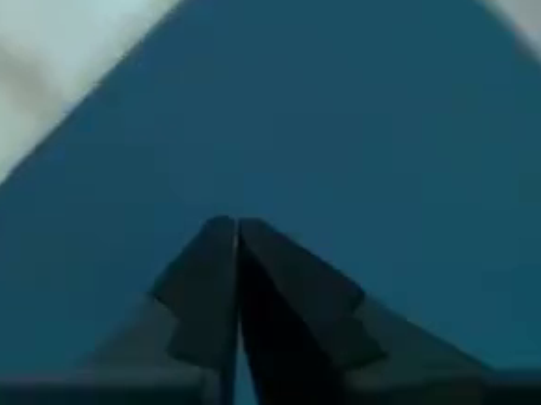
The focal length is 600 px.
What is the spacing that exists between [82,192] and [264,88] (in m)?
0.054

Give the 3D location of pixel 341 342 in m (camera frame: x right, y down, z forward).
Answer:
(0.007, 0.014, 0.066)

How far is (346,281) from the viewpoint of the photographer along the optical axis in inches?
3.21

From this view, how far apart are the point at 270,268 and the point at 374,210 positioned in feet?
0.265

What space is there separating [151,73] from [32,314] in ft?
0.227

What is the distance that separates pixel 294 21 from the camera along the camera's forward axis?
6.26 inches

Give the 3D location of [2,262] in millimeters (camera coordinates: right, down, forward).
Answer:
(-69, 16, 148)

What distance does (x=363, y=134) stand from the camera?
0.160m

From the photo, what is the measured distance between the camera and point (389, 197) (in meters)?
0.160

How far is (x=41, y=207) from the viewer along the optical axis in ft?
0.488

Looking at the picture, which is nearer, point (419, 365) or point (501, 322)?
point (419, 365)

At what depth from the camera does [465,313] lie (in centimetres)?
16.3

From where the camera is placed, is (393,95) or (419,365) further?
(393,95)

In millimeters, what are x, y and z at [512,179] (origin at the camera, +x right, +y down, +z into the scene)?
(62, -7, 165)

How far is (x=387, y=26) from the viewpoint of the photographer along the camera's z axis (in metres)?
0.162

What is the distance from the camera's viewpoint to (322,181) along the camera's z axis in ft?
0.519

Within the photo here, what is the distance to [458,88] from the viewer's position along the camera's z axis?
0.164 meters

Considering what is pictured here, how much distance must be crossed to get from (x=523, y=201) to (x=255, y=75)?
76 millimetres

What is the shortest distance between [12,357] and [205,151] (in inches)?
2.82

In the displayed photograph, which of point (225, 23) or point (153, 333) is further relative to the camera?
point (225, 23)
